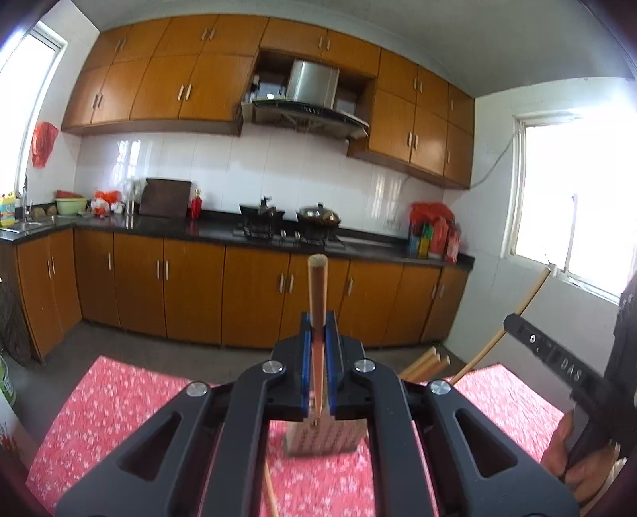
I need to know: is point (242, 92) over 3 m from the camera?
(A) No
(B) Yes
A
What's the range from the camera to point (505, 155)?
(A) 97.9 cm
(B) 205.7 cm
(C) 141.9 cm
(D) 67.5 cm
C
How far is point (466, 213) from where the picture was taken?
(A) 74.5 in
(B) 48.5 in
A
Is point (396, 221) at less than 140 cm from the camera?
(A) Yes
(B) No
B
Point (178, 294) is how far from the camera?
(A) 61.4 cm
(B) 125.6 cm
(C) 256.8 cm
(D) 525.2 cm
B
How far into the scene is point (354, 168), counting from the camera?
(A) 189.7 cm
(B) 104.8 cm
A
